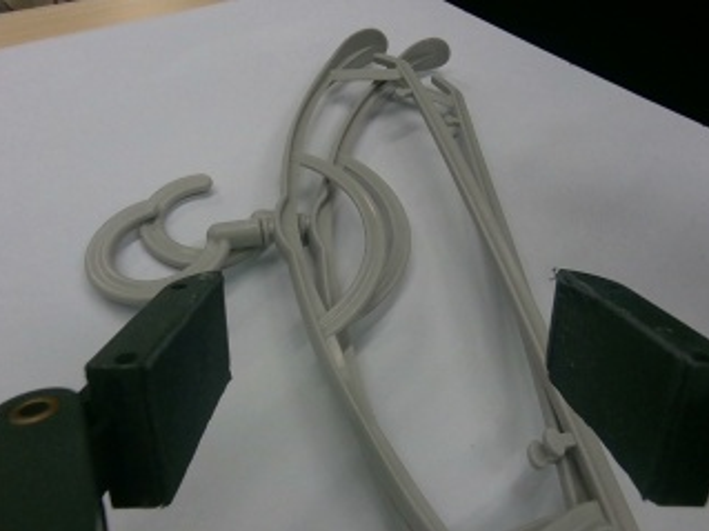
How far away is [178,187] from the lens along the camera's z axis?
0.845 ft

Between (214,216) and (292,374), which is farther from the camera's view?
(214,216)

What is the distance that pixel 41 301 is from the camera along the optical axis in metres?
0.202

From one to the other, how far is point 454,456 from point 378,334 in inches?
2.41

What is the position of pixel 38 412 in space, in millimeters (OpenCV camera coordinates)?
(-43, 20, 65)

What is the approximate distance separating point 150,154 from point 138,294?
105 mm

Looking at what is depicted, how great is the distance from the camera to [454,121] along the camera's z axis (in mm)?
344

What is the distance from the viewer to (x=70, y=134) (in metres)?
0.274

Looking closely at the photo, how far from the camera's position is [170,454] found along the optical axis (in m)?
0.071

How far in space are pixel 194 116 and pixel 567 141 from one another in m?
0.271

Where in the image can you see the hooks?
(141, 252)

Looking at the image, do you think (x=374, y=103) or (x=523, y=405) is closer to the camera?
(x=523, y=405)

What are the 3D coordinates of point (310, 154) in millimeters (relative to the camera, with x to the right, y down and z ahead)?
(-27, -67, 293)

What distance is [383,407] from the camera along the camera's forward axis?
7.83 inches

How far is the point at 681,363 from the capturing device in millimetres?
70

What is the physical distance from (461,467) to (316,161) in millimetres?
182

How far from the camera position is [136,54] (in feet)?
1.122
